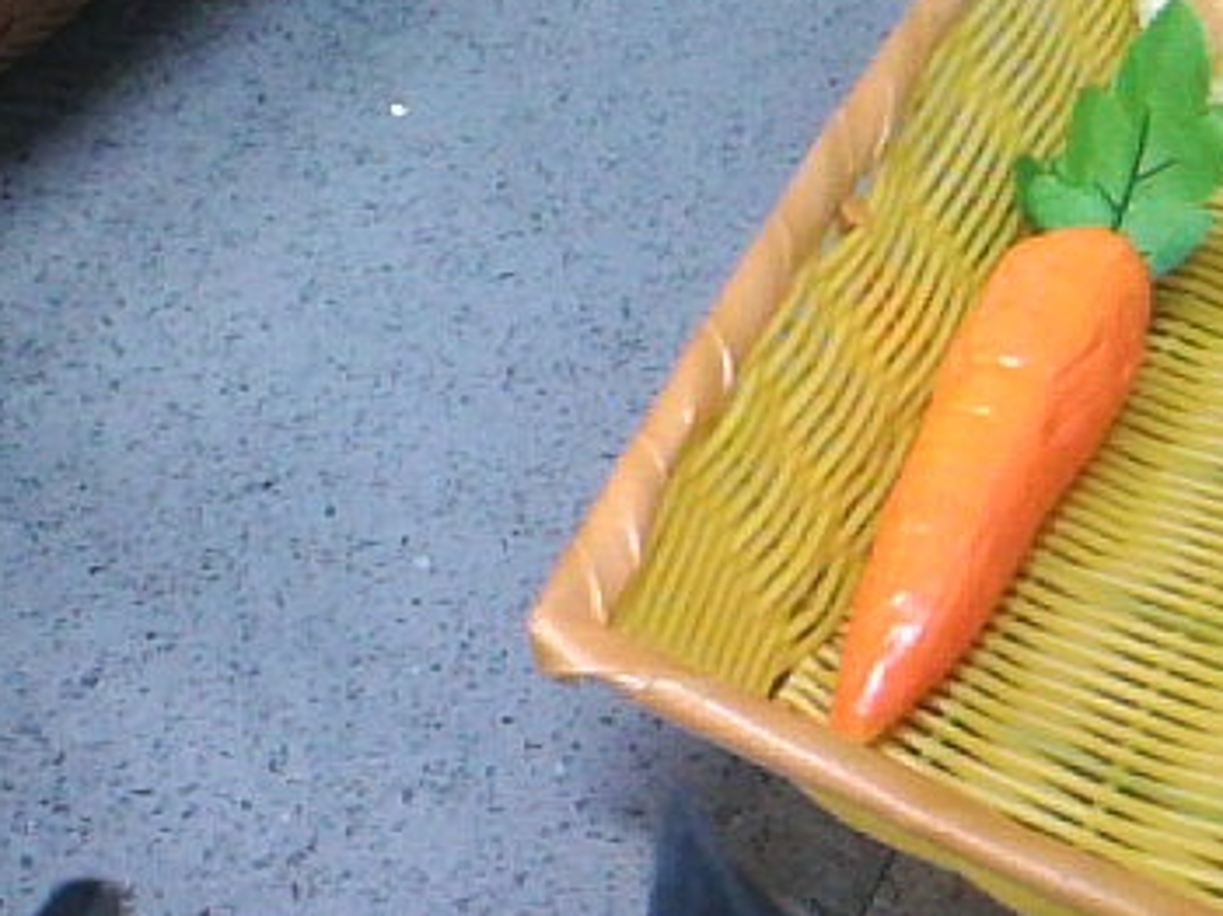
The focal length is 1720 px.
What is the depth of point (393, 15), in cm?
53.5
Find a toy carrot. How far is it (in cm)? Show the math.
Location: (1039, 368)
Opposite edges: (954, 340), (1117, 419)
Apparent size = sqrt((1117 - 954)^2 + (419 - 340)^2) = 181 px
Actual size ≈ 3.8 cm
Depth = focal length * actual size / apparent size = 1720 * 3.8 / 181 = 36.1 cm
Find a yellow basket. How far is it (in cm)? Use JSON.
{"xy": [1207, 753], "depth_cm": 34.5}
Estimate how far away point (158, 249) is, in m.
0.47
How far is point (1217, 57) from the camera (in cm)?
42.9
